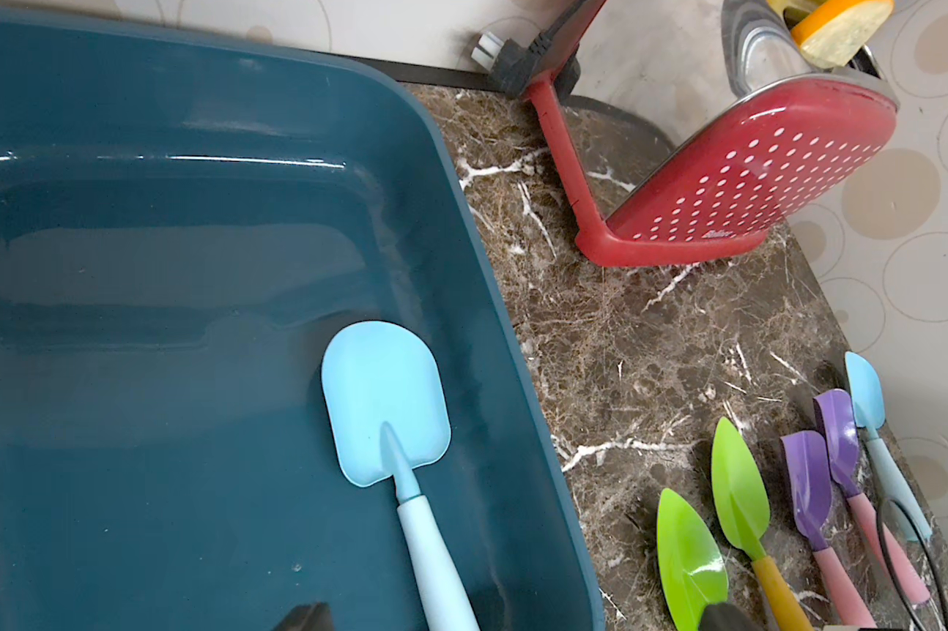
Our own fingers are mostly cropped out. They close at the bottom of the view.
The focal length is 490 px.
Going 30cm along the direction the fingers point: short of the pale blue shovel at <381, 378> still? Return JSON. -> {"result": false}
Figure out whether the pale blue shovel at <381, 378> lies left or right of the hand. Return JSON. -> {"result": "left"}
